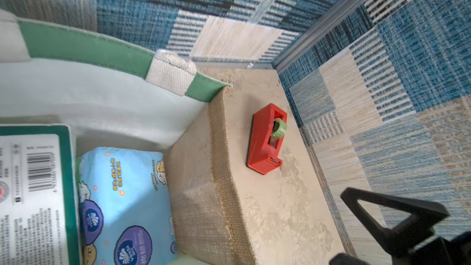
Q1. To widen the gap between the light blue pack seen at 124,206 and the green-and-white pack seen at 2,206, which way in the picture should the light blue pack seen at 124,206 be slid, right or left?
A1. right

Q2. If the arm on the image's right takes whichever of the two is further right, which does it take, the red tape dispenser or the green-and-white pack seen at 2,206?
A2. the red tape dispenser

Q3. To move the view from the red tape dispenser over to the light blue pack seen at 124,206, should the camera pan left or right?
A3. left

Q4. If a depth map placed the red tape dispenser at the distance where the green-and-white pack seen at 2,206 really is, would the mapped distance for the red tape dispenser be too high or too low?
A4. too low

